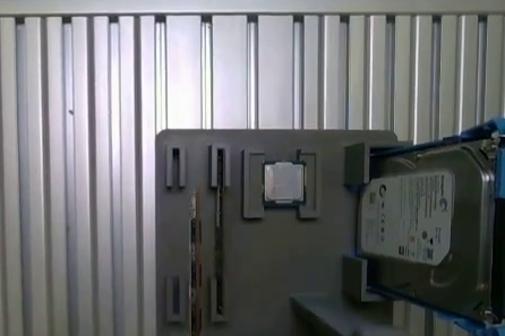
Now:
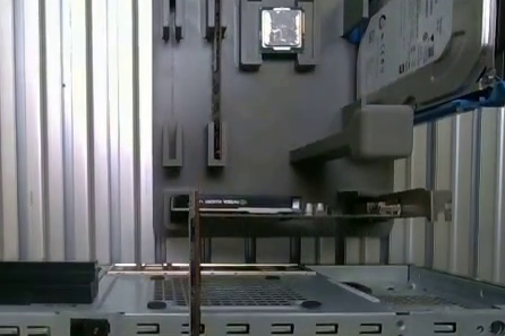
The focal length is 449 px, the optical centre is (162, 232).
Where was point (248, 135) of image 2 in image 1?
[250, 282]
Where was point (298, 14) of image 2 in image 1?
[300, 168]
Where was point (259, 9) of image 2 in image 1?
[262, 163]
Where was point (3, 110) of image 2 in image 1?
[9, 255]
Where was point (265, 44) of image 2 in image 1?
[267, 198]
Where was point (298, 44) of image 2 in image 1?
[300, 198]
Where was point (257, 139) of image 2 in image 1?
[259, 286]
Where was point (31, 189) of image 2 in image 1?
[36, 332]
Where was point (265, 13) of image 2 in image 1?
[268, 167]
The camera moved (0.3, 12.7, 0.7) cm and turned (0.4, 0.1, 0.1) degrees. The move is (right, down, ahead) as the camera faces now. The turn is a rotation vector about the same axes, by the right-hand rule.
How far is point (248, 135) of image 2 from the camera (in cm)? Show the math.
In image 1: (250, 282)
Lens distortion: small
Corrected for the turn = (250, 282) rotated by (-0.4, -0.1, -0.1) degrees = (249, 285)
Disparity in y = 285 - 135 = 150 px
Pixels from centre = 285 - 232 = 53 px
Depth = (focal length * move down - pixels from centre * move ahead) / disparity = (449 * 12.7 - 53 * 0.7) / 150 = (5702.3 - 37.1) / 150 = 5665.2 / 150 = 37.8 cm
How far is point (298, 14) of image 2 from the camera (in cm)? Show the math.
In image 1: (300, 168)
Lens distortion: small
Corrected for the turn = (300, 168) rotated by (-0.4, -0.1, -0.1) degrees = (299, 171)
Disparity in y = 171 - 14 = 157 px
Pixels from centre = 171 - 232 = -61 px
Depth = (focal length * move down - pixels from centre * move ahead) / disparity = (449 * 12.7 - (-61) * 0.7) / 157 = (5702.3 - (-42.7)) / 157 = 5745 / 157 = 36.6 cm
